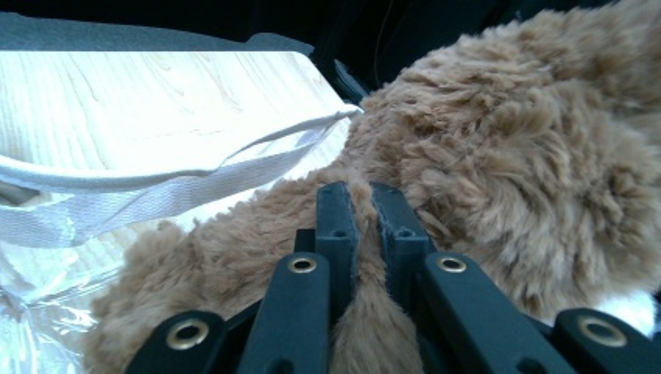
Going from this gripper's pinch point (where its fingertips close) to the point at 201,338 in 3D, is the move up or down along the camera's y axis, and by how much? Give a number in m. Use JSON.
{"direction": "down", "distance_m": 0.018}

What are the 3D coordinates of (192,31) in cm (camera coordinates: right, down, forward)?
(-49.7, -56.0, 121.9)

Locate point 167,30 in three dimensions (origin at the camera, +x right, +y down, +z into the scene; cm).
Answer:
(-58.9, -56.8, 122.1)

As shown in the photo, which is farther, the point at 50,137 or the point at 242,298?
the point at 50,137

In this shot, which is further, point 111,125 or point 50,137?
point 111,125

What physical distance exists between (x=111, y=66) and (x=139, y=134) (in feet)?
0.379

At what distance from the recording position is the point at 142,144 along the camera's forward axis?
367mm

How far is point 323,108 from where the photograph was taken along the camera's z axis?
0.535 meters

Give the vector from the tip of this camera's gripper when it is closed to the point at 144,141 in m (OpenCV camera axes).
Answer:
(-0.212, -0.057, 0.257)

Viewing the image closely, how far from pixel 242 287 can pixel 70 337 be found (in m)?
0.236

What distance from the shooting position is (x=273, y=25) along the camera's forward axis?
1358 millimetres

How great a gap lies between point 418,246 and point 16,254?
327mm

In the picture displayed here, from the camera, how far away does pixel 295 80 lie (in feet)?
1.799

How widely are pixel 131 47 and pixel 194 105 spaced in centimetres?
92.7

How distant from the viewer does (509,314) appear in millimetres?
55

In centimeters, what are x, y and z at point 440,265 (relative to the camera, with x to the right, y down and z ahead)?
(2.2, 1.6, 6.9)

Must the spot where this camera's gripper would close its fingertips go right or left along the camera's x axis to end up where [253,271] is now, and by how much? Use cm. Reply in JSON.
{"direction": "left", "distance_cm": 3.1}

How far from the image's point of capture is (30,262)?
0.264m

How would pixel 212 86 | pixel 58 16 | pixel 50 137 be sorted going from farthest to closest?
pixel 58 16 > pixel 212 86 > pixel 50 137

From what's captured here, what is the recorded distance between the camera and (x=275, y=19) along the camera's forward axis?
1.337 metres

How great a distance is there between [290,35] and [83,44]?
0.739 metres

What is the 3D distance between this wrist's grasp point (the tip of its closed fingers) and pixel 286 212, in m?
0.024

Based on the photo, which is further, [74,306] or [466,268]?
[74,306]

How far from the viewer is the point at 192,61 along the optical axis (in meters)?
0.478

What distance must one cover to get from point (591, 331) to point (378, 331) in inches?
1.46

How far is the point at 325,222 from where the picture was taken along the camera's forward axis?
8.3 centimetres

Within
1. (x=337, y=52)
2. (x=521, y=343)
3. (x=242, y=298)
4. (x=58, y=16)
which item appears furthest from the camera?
(x=337, y=52)
